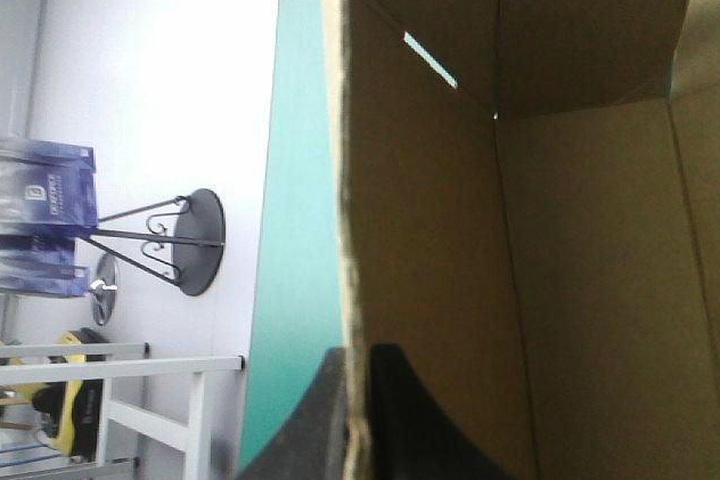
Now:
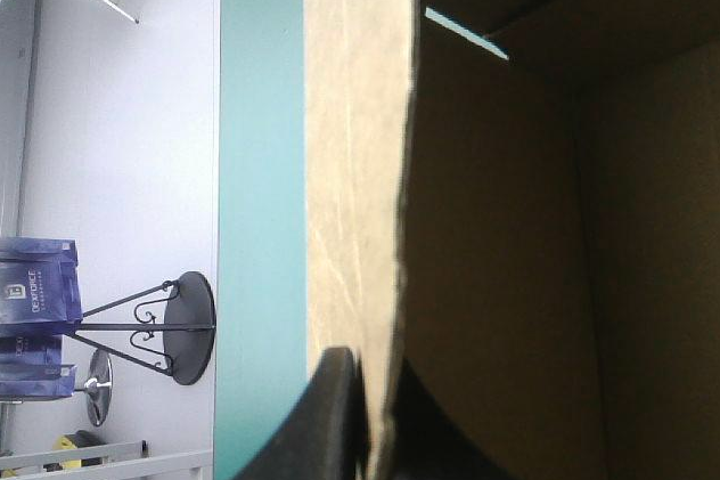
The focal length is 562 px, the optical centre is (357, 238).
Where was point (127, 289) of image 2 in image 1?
[135, 196]
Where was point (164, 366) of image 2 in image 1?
[172, 276]
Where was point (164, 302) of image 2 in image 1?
[176, 216]
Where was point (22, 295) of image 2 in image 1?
[41, 197]
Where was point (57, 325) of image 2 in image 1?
[73, 228]
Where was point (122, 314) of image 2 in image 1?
[135, 223]
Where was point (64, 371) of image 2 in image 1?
[78, 272]
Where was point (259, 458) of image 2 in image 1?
on the gripper
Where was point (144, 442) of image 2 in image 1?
[147, 344]
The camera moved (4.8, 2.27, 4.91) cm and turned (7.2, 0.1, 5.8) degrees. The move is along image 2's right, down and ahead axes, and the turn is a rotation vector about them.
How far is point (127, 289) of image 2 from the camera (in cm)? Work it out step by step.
Same point in image 1: (135, 196)
Lens distortion: small
Without the rotation = (135, 196) rotated by (-7.2, -0.1, -5.8) degrees = (134, 289)
Shift in x = 134 - 127 = 7 px, too small to triangulate
Estimated depth ~ 358.5 cm
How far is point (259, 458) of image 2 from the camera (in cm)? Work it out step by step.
Same point in image 1: it moves with the camera, so can't triangulate
Estimated depth ~ 7.7 cm
